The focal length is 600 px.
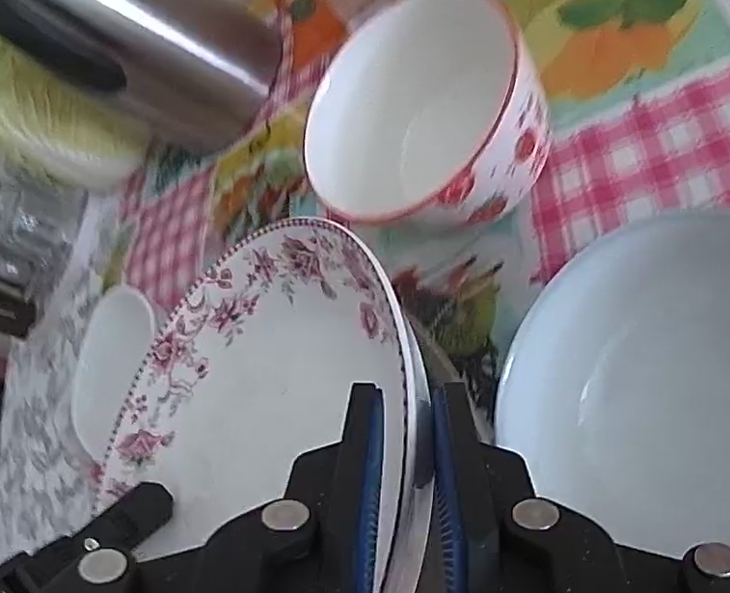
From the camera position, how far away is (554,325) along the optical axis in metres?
0.180

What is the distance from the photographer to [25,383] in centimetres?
65.5

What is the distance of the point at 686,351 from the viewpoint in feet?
0.548

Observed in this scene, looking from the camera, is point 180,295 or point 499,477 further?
point 180,295

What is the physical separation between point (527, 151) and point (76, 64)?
0.273m

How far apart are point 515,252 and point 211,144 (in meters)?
0.293

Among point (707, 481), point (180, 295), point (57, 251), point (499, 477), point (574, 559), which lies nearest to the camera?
point (574, 559)

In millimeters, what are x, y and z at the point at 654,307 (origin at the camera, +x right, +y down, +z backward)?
(91, 5, -173)

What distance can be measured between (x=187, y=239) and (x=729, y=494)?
1.312ft

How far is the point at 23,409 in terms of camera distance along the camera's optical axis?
64.0 centimetres

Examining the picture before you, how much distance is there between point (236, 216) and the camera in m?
0.409

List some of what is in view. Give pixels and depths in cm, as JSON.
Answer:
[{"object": "pale blue bowl", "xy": [686, 393], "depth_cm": 16.5}, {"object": "red-patterned bowl", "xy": [424, 115], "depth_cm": 29.5}, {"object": "steel thermos", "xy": [117, 28], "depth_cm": 35.0}]

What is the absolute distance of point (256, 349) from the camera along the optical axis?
0.717ft

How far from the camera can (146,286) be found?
474 mm

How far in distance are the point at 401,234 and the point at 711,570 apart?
0.252 m

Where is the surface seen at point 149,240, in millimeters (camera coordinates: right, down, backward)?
(-188, -46, -492)

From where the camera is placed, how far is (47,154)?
0.474 metres

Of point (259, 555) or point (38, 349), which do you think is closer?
point (259, 555)
